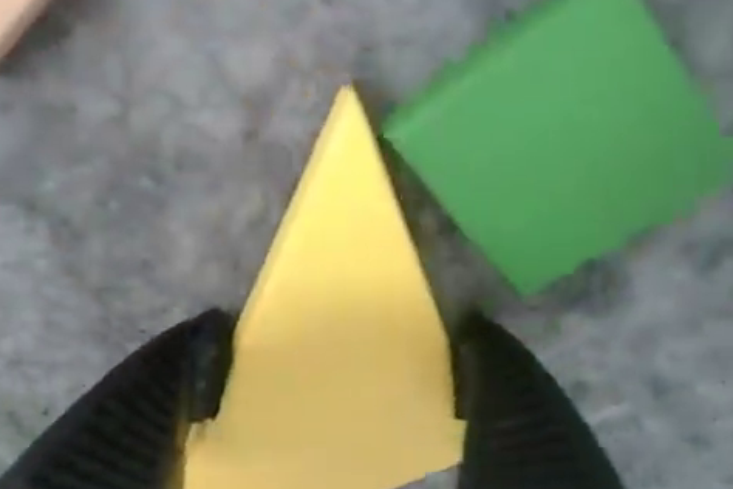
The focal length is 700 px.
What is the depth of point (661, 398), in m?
0.124
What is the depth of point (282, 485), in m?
0.126
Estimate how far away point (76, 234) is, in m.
0.110
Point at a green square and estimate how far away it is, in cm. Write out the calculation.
Position in the image: (563, 132)
Opposite edges: (493, 35), (630, 235)
Apparent size = √((630 - 493)² + (235 - 35)²) = 242 px
True size ≈ 3.5 cm
Distance from the camera = focal length · true size / apparent size = 700 · 3.5 / 242 = 10.1 cm
